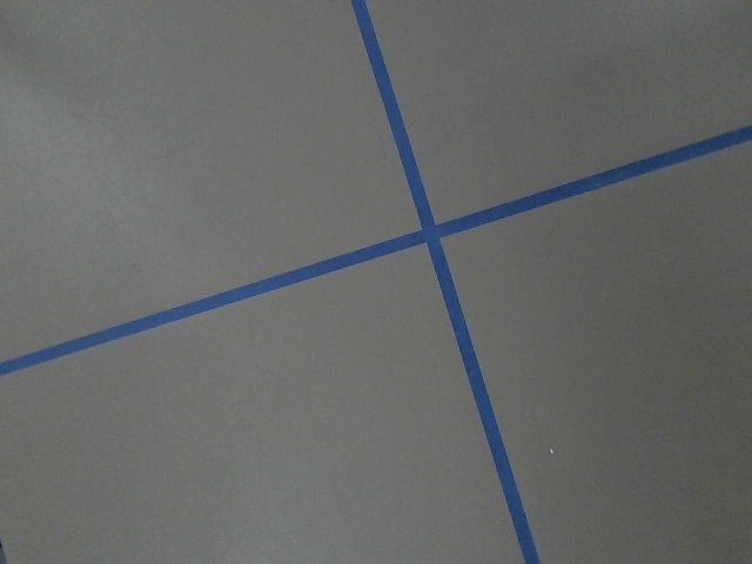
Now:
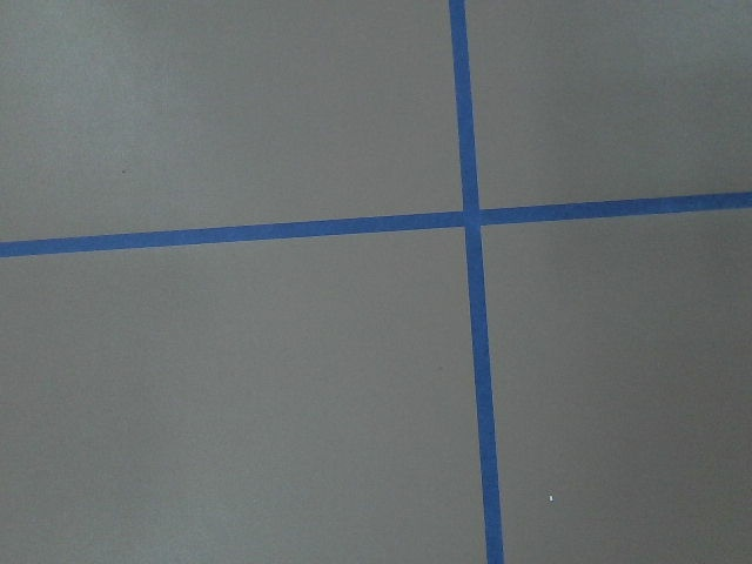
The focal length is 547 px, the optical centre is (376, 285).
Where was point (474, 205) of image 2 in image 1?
[430, 221]
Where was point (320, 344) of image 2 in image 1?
[330, 369]
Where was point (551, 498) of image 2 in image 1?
[551, 451]
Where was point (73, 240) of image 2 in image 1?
[106, 331]
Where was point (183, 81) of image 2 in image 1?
[162, 176]
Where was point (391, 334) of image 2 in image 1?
[387, 346]
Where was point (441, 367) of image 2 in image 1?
[435, 364]
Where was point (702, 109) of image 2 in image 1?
[605, 92]
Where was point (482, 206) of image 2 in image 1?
[437, 221]
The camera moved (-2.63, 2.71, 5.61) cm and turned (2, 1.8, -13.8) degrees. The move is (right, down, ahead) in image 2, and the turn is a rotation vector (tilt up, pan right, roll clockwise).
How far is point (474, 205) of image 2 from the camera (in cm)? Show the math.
Match in image 1: (430, 221)
Lens distortion: small
With the camera's turn undone = (430, 221) rotated by (-2, -1.8, 13.8) degrees = (424, 253)
Shift in x = 424 - 474 = -50 px
Pixels from centre = 424 - 376 = 48 px
Depth = (focal length * move right - pixels from centre * move ahead) / shift = (547 * (-2.63) - 48 * 5.61) / (-50) = (-1438.61 - 269.28) / (-50) = -1707.89 / (-50) = 34.2 cm
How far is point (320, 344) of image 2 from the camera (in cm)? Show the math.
Match in image 1: (330, 369)
Lens distortion: small
With the camera's turn undone = (330, 369) rotated by (-2, -1.8, 13.8) degrees = (291, 373)
Shift in x = 291 - 320 = -29 px
Pixels from centre = 291 - 376 = -85 px
Depth = (focal length * move right - pixels from centre * move ahead) / shift = (547 * (-2.63) - (-85) * 5.61) / (-29) = (-1438.61 - (-476.85)) / (-29) = -961.76 / (-29) = 33.2 cm
